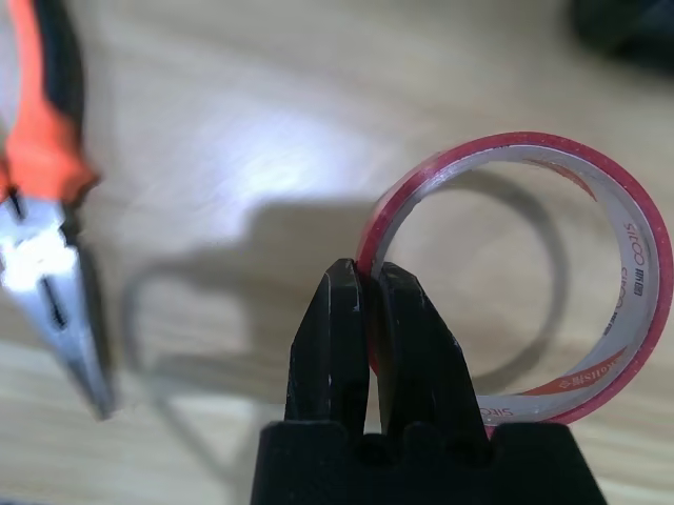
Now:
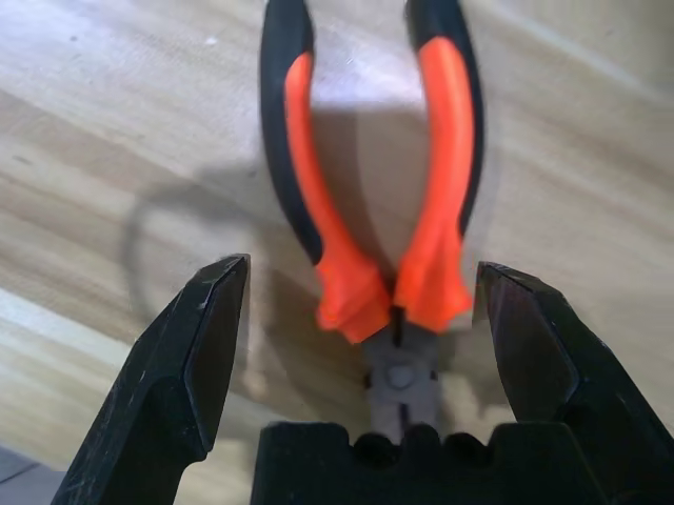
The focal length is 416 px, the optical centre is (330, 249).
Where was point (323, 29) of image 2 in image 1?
out of view
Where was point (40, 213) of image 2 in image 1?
out of view
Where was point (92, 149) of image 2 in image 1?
out of view
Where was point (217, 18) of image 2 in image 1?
out of view
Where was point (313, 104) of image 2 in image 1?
out of view
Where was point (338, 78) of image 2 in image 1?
out of view
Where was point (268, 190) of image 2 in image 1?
out of view
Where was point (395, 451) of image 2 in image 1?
on the gripper
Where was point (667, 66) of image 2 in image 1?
out of view
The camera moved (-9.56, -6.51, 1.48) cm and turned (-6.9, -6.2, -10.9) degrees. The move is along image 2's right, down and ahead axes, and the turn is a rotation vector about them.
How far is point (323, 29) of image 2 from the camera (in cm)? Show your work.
Same point in image 1: out of view, so can't triangulate
Depth: about 11.3 cm
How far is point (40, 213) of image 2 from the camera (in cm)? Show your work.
Same point in image 1: out of view, so can't triangulate
Depth: about 12.2 cm
